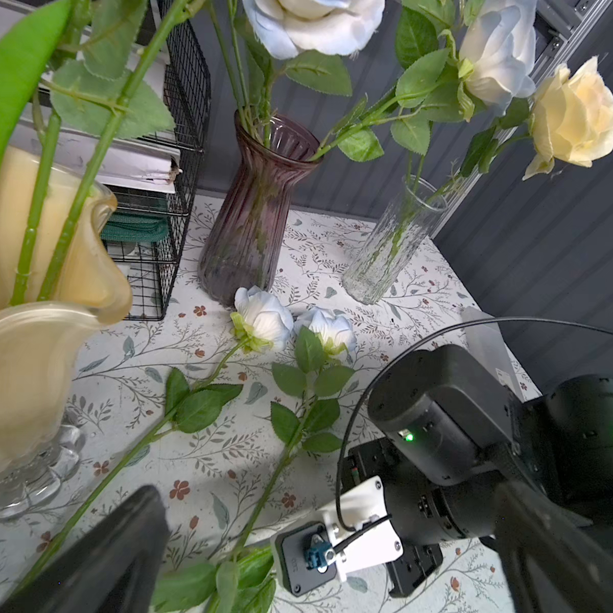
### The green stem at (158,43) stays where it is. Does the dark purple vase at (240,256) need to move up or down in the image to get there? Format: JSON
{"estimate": "up"}

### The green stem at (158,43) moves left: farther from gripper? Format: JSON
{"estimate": true}

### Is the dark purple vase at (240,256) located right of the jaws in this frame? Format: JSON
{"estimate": false}

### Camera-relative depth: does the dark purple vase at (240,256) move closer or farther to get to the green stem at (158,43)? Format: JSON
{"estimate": "closer"}

